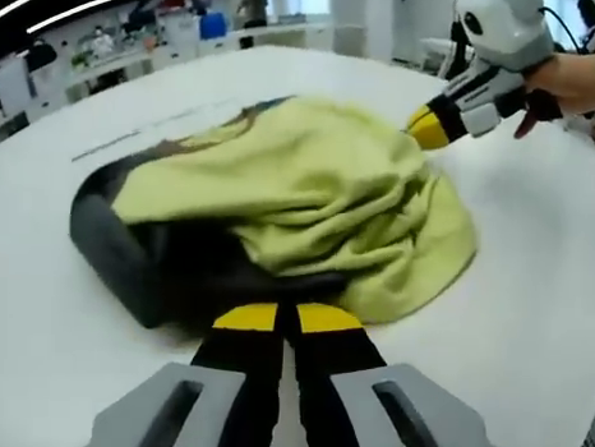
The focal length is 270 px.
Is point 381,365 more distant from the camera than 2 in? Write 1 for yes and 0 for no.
1
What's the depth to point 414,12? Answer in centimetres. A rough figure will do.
approximately 308 cm
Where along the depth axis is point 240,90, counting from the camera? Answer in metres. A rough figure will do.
approximately 0.46 m
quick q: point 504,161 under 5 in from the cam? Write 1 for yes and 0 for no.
0
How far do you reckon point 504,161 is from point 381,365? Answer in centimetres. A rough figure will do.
approximately 30 cm
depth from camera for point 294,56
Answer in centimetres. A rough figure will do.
approximately 73 cm
